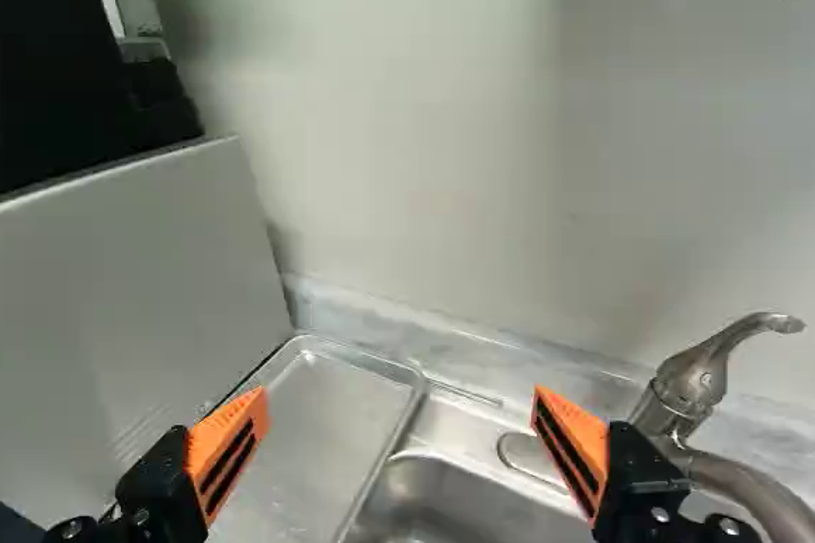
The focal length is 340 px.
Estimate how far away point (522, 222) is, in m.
0.365
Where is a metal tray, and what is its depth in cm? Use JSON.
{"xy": [343, 403], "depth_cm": 47.6}
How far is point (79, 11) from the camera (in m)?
0.244
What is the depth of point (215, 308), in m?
0.401
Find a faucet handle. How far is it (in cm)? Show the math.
Location: (692, 377)
Opposite edges: (666, 406), (769, 312)
Apparent size = √((769 − 666)² + (406 − 312)²) = 139 px
True size ≈ 10.7 cm
Depth = focal length × true size / apparent size = 340 × 10.7 / 139 = 26.2 cm
